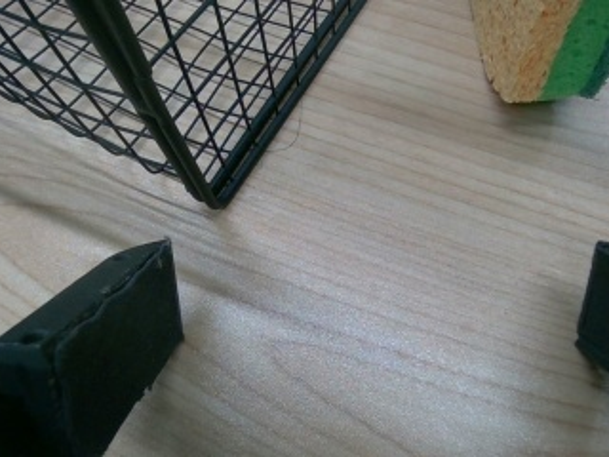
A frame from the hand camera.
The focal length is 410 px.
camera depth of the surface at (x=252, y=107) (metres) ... 0.127
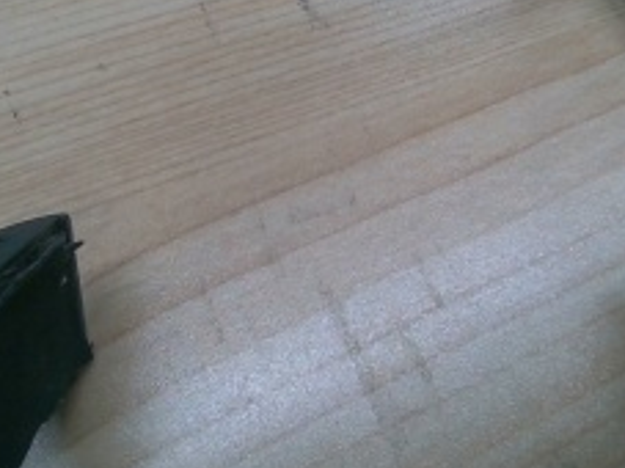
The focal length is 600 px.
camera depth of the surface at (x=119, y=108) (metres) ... 0.113
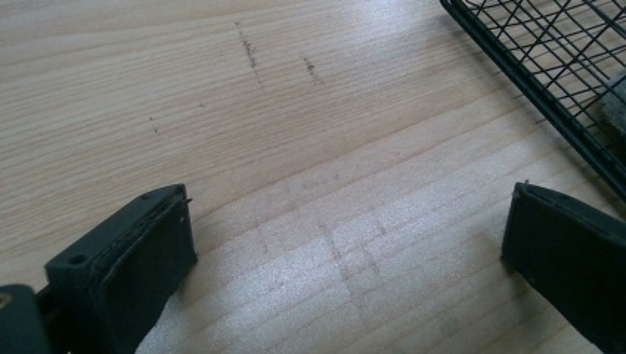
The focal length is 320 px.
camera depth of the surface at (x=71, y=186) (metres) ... 0.105
